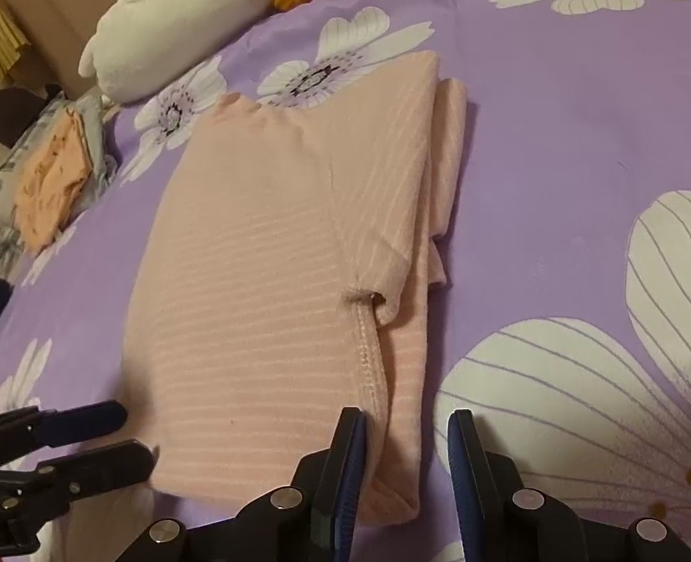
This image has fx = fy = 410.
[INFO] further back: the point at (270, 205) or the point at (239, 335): The point at (270, 205).
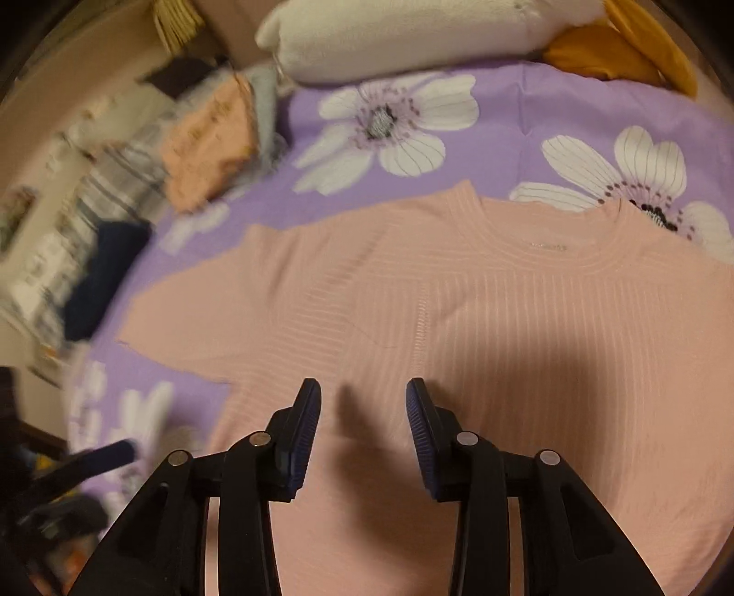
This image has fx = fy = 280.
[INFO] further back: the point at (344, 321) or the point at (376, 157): The point at (376, 157).
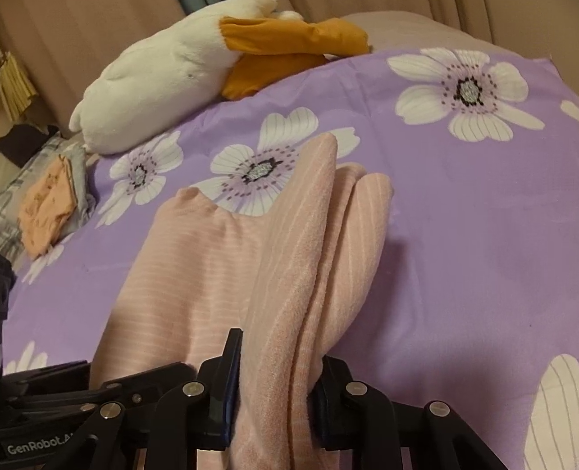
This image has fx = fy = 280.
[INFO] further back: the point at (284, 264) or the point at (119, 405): The point at (284, 264).
